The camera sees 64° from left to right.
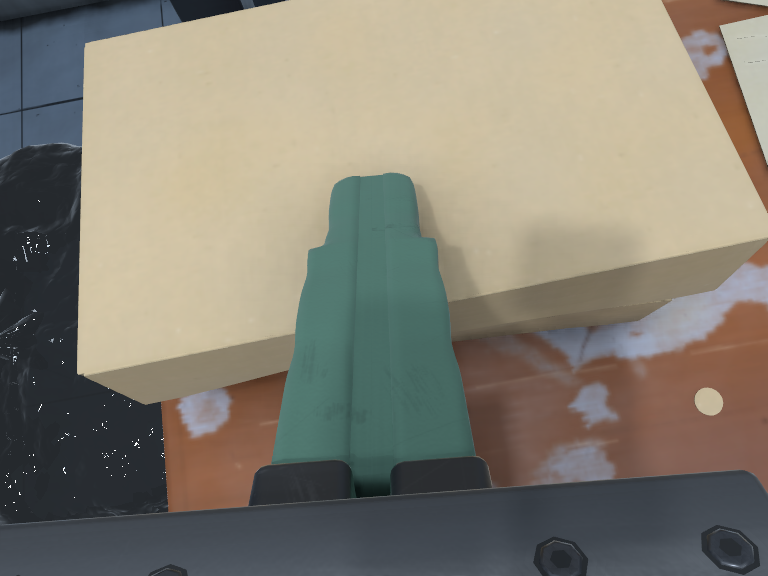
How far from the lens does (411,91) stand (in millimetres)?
189

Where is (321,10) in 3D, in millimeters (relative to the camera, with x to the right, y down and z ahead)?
(-21, -94, 206)

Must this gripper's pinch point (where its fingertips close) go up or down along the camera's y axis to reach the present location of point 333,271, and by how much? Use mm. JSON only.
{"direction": "down", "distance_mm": 20}

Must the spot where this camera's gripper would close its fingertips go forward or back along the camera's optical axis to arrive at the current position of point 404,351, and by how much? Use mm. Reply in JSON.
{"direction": "back", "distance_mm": 69}

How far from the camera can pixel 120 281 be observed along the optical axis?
6.79 inches

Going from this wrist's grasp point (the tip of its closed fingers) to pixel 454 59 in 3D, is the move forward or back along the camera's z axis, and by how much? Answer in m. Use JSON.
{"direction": "forward", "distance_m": 0.026}

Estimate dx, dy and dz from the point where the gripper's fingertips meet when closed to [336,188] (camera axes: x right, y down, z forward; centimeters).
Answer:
(-1.0, -0.2, -1.0)

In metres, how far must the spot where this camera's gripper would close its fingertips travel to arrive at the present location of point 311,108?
0.04

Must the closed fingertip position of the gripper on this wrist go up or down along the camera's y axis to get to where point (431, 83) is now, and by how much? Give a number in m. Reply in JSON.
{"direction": "up", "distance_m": 0.040}

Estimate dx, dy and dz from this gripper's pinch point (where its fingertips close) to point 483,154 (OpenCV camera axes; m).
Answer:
(0.032, -0.016, 0.011)

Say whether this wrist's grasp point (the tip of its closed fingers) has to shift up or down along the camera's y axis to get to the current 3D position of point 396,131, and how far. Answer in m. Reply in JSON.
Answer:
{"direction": "up", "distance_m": 0.024}

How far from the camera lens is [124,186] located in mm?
185

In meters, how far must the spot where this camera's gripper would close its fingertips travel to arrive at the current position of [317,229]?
0.02

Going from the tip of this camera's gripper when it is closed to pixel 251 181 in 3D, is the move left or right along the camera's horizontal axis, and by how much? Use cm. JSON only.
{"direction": "left", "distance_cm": 3.7}

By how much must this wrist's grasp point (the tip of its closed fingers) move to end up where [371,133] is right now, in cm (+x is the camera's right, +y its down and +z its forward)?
(-0.1, -2.4, 1.8)

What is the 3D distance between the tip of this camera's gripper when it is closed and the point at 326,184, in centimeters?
2.0

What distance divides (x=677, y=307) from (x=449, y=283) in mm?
147

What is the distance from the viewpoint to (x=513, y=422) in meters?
0.25

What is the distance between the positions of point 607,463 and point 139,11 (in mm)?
1115

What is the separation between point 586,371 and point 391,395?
188 millimetres
